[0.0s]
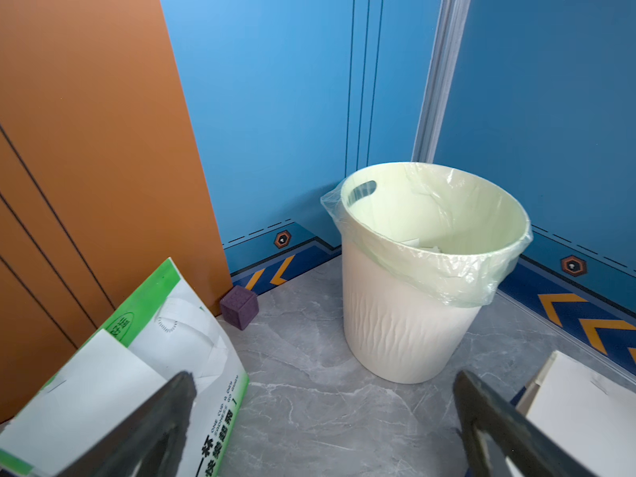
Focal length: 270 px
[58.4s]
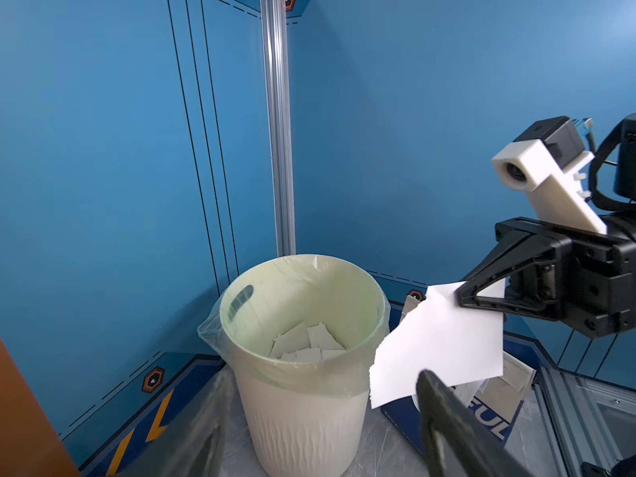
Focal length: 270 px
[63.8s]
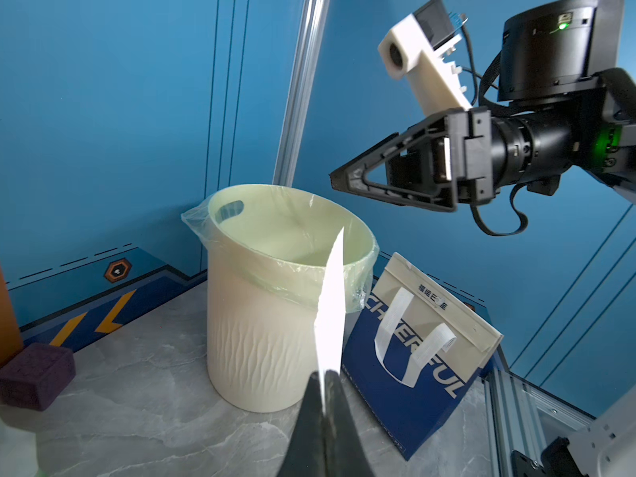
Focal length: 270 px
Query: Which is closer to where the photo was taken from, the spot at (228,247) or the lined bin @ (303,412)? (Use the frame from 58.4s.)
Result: lined bin @ (303,412)
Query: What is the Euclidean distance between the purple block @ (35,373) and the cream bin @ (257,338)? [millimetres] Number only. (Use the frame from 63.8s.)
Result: 307
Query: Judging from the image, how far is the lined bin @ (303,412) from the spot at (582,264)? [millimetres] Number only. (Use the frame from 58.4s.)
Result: 341
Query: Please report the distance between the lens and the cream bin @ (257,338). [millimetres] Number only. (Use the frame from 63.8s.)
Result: 376
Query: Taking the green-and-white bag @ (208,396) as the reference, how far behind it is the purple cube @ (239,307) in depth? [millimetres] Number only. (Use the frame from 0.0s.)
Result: 187
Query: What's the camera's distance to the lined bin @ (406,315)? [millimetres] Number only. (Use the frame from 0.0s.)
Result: 369
